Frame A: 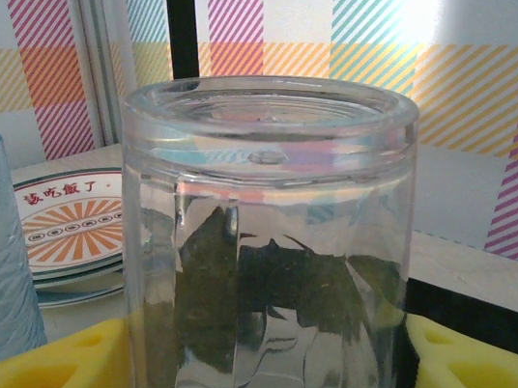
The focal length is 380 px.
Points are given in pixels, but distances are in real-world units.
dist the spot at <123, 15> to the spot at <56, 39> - 12 cm
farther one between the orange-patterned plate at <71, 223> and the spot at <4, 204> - The orange-patterned plate at <71, 223>
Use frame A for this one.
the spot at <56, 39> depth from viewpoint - 59 cm
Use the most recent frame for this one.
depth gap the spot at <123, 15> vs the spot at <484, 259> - 26 cm
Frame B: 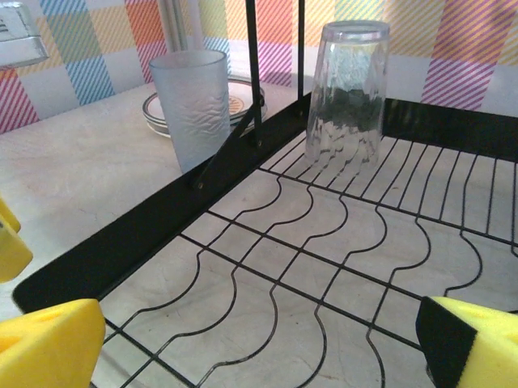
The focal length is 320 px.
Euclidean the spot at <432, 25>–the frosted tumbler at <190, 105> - 40 cm
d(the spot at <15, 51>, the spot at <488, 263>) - 36 cm
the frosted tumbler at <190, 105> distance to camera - 33 cm
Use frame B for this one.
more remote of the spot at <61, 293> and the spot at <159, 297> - The spot at <159, 297>
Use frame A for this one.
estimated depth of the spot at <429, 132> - 35 cm
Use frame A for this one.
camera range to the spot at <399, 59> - 35 cm
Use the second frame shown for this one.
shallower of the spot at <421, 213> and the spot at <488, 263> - The spot at <488, 263>
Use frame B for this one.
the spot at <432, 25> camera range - 48 cm
